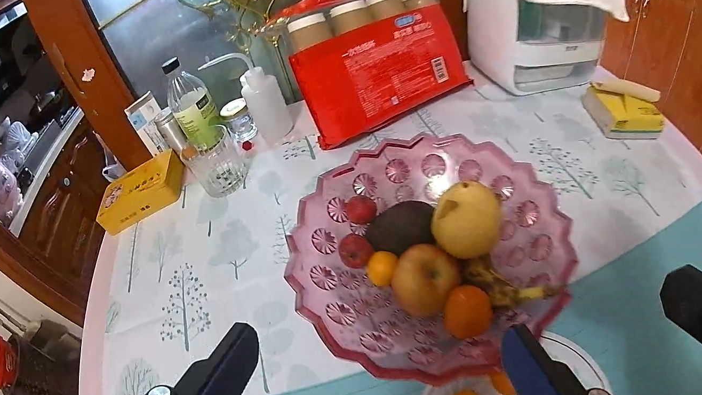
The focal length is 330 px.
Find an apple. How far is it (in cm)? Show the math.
Pixel: (426, 273)
Edges: (403, 309), (442, 250)
Size in pixels = sqrt((442 - 403)^2 + (309 - 250)^2) = 71 px
Actual size: about 6.4 cm
Distance = focal length * actual size / size in pixels = 330 * 6.4 / 71 = 29.7 cm
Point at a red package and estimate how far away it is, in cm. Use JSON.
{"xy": [358, 80], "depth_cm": 42.7}
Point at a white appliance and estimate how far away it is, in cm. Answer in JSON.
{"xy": [536, 46], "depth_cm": 41.1}
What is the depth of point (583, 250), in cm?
33.2
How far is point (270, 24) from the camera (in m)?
0.365
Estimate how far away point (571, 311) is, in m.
0.296
